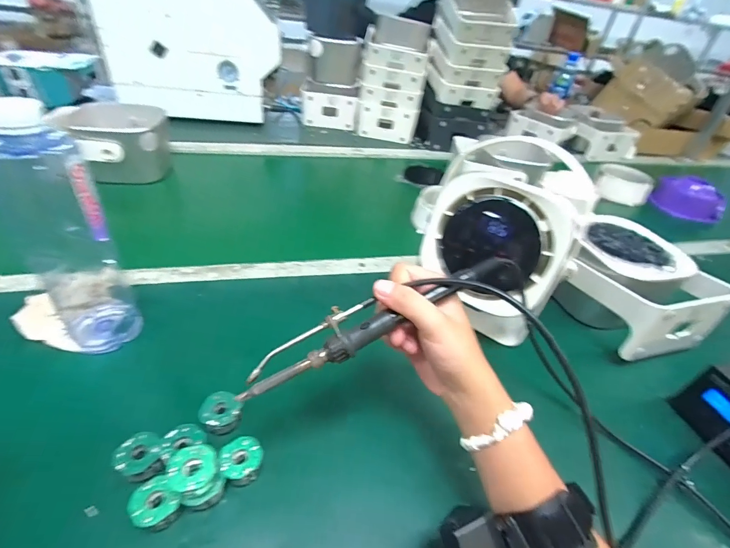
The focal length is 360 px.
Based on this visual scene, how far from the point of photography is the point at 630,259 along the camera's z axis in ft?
1.473

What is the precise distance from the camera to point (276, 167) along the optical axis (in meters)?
1.068

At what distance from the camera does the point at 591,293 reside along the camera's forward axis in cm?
45.8

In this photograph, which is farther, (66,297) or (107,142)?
(107,142)

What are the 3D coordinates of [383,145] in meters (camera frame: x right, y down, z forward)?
(0.052, -0.357, 0.997)

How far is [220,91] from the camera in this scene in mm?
845

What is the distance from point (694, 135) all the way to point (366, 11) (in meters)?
1.162

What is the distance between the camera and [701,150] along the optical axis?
3.930ft

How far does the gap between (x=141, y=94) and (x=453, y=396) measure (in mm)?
914

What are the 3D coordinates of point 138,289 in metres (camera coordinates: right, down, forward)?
(-0.256, 0.017, 0.407)

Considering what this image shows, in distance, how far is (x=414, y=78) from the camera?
88.5cm

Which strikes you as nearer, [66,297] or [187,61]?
[66,297]

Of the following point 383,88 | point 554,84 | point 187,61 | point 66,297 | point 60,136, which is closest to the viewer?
point 60,136

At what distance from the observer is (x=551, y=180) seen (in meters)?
0.773

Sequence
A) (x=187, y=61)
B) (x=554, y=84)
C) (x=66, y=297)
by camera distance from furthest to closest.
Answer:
(x=554, y=84) > (x=187, y=61) > (x=66, y=297)

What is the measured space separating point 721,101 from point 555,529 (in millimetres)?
1569

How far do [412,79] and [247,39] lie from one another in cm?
39.0

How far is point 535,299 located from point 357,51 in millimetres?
862

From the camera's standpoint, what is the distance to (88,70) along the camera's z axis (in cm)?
83.7

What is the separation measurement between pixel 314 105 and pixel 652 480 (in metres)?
0.963

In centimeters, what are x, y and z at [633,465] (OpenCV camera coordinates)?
(26.2, 18.6, 35.0)

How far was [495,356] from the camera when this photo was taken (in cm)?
45.9

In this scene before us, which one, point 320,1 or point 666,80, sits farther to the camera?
point 666,80
